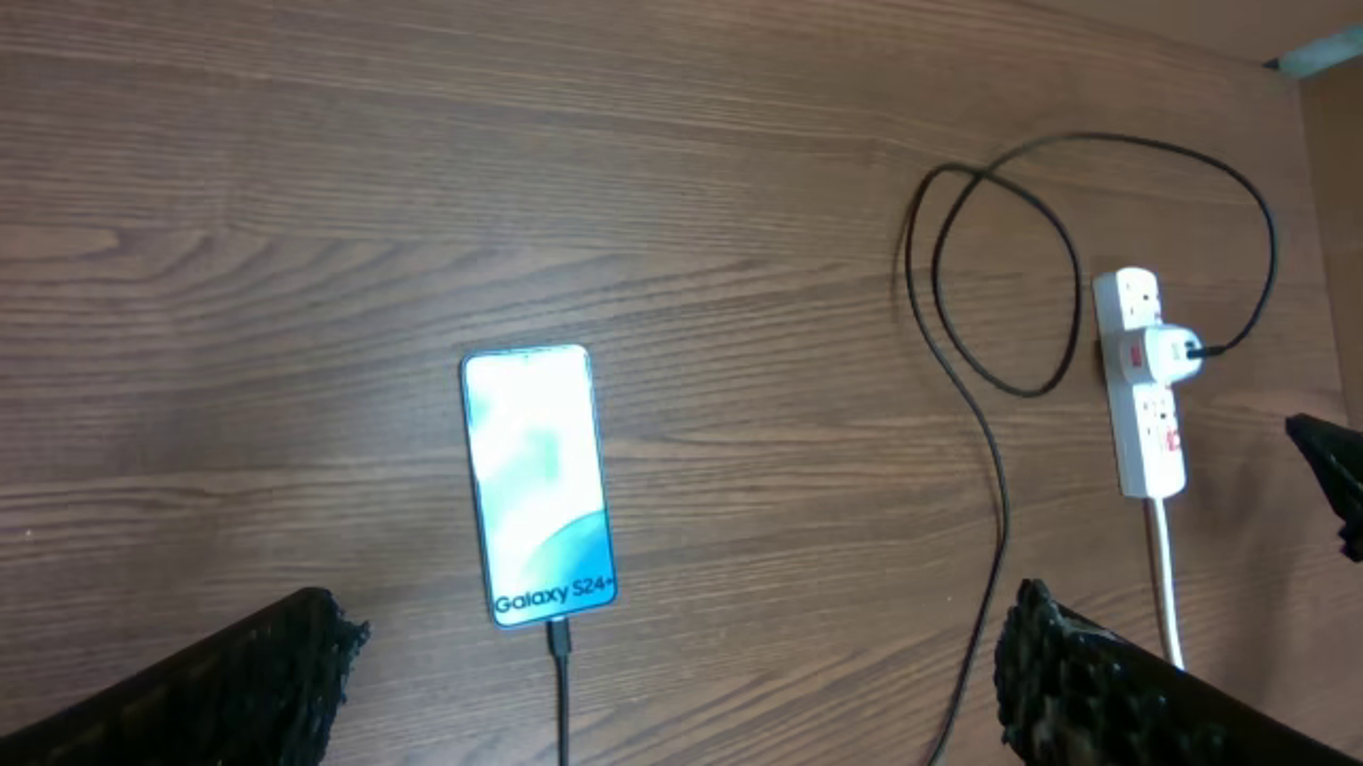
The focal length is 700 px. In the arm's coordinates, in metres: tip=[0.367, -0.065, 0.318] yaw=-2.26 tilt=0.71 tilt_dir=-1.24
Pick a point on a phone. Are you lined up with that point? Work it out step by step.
Phone: at (527, 384)
Where the gripper would land if lowered straight down: (441, 509)
Gap right in the picture: about 0.043 m
Gap up in the picture: about 0.073 m
Picture right, in the arm's axes = (cos(yaw), sin(yaw)) = (cos(-2.26), sin(-2.26)) = (-0.636, -0.772)
Picture up, in the arm's axes = (-sin(yaw), cos(yaw)) = (0.772, -0.636)
Move = gap right * picture right + gap up * picture up = 0.043 * (-0.636, -0.772) + 0.073 * (0.772, -0.636) = (0.029, -0.080) m
Goal = tip + move = (0.367, -0.065) + (0.029, -0.080) = (0.396, -0.145) m
Length of the move = sqrt(0.029^2 + (-0.080)^2) = 0.085 m
Lined up (within 0.02 m)? 0.085 >= 0.02, so no
